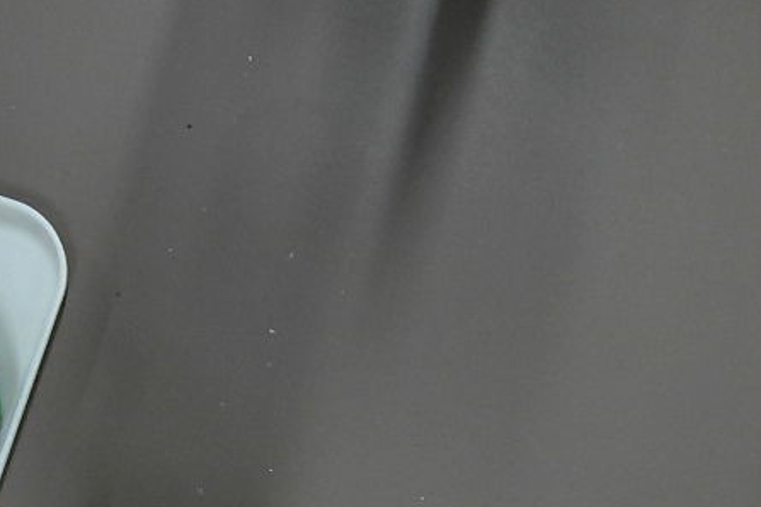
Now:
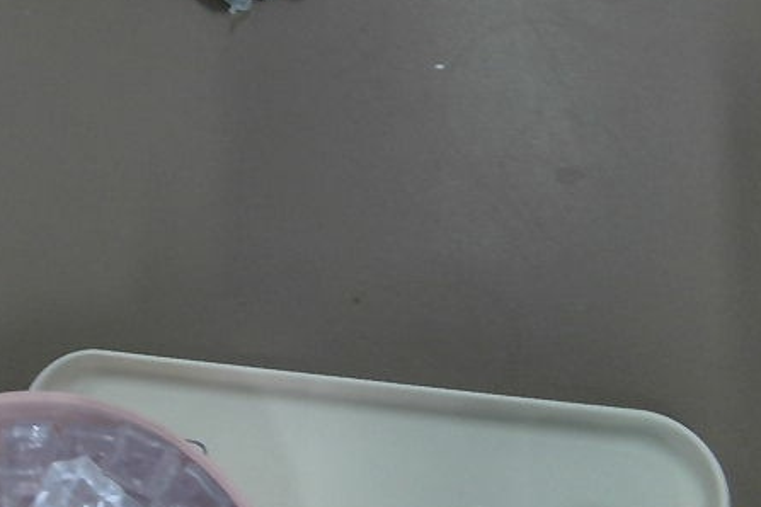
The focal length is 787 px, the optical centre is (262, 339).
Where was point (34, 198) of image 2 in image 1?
out of view
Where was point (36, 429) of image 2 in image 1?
out of view
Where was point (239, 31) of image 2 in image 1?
out of view
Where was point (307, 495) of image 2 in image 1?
out of view
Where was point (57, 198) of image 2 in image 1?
out of view
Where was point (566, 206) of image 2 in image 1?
[25, 11]
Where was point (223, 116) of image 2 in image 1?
out of view
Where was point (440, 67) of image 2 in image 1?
out of view
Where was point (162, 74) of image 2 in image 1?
out of view
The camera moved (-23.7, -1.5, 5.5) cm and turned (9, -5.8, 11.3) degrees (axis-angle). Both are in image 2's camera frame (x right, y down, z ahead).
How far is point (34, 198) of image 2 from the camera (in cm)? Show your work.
In image 1: out of view, so can't triangulate
Depth ≈ 40.9 cm
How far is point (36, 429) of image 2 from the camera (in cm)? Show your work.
In image 1: out of view, so can't triangulate
Depth ≈ 30.2 cm
